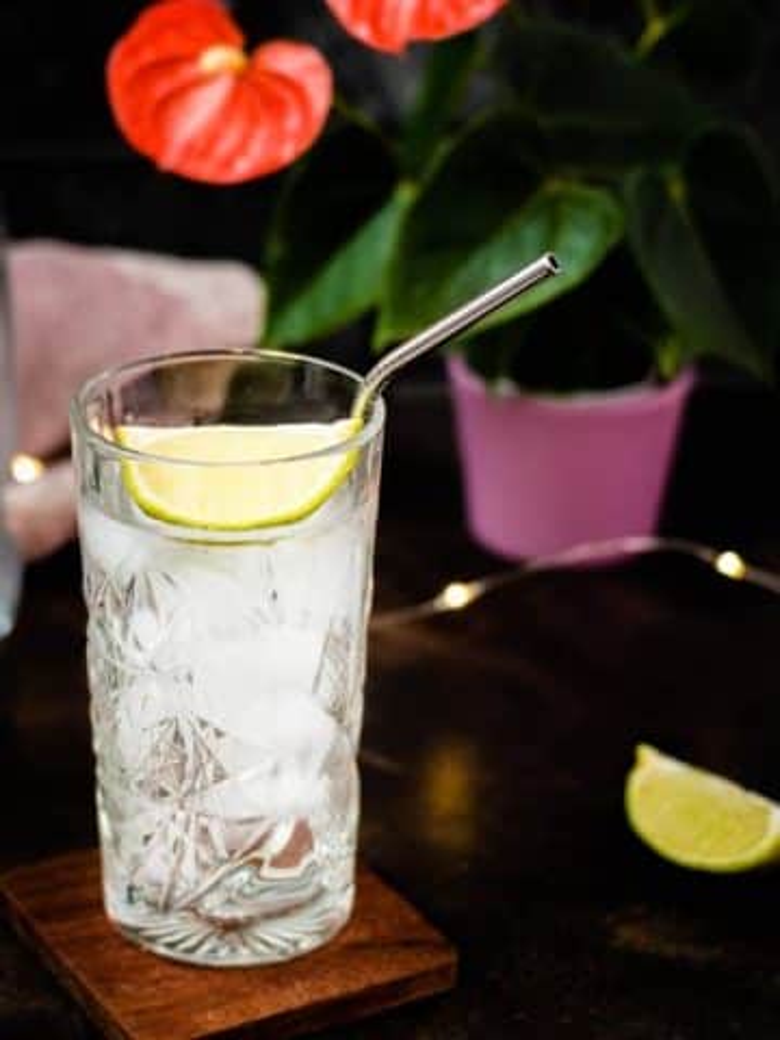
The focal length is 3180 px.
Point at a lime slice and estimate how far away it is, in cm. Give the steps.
Pixel: (237, 473)
Endpoints: (124, 479), (354, 464)
Span in pixels = sqrt((354 - 124)^2 + (479 - 464)^2) = 230 px
Actual span ≈ 5.9 cm
Distance from the camera = focal length * actual span / span in pixels = 3180 * 5.9 / 230 = 81.6 cm
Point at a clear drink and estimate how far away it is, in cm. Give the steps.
Pixel: (226, 670)
Endpoints: (222, 354), (235, 960)
Span in pixels = sqrt((235 - 222)^2 + (960 - 354)^2) = 606 px
Actual span ≈ 16.4 cm
Distance from the camera = focal length * actual span / span in pixels = 3180 * 16.4 / 606 = 86.1 cm
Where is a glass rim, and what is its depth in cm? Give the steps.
Pixel: (215, 356)
Endpoints: (70, 406), (384, 408)
Span in pixels = sqrt((384 - 70)^2 + (408 - 406)^2) = 314 px
Actual span ≈ 8.3 cm
Distance from the camera = focal length * actual span / span in pixels = 3180 * 8.3 / 314 = 84.1 cm
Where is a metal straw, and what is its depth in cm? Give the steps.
Pixel: (453, 326)
Endpoints: (354, 406), (555, 258)
Span in pixels = sqrt((555 - 354)^2 + (406 - 258)^2) = 250 px
Actual span ≈ 6.5 cm
Distance from the camera = focal length * actual span / span in pixels = 3180 * 6.5 / 250 = 82.7 cm
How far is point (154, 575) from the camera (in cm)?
83.6
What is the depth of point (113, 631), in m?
0.857
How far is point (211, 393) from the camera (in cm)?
88.0
